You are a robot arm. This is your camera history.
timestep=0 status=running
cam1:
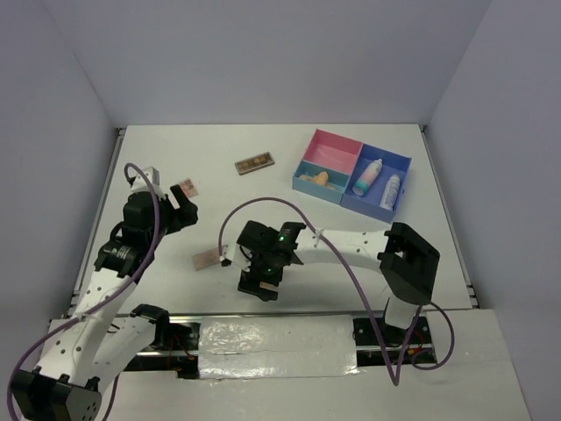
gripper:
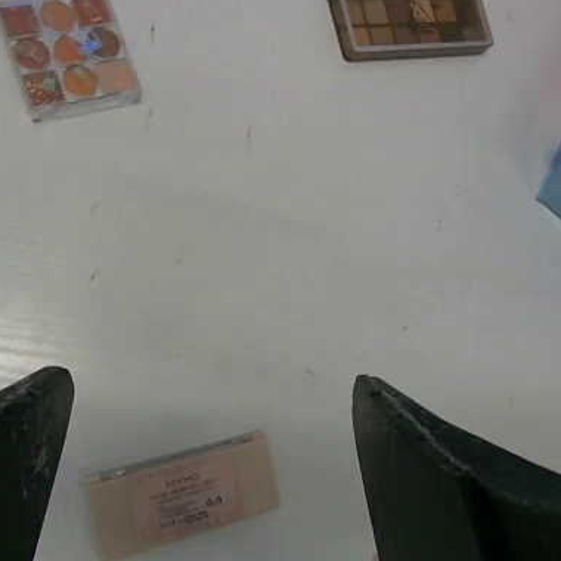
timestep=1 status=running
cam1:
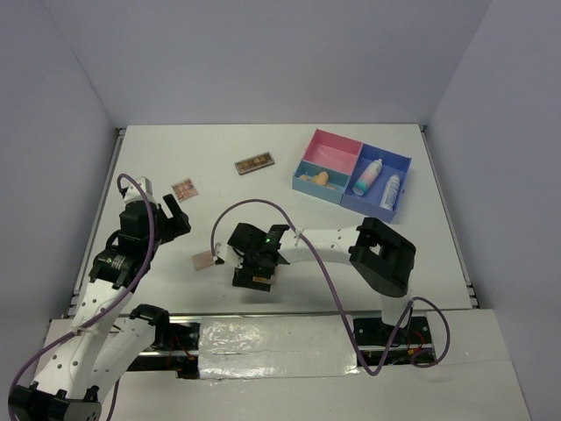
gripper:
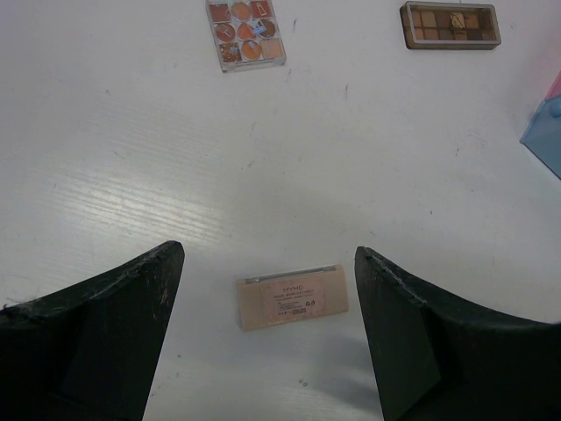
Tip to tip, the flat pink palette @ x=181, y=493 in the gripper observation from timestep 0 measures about 10.6 centimeters.
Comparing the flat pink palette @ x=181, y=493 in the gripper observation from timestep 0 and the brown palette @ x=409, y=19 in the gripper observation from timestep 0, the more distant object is the brown palette.
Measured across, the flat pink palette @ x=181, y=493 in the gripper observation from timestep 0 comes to 4.4 centimeters.
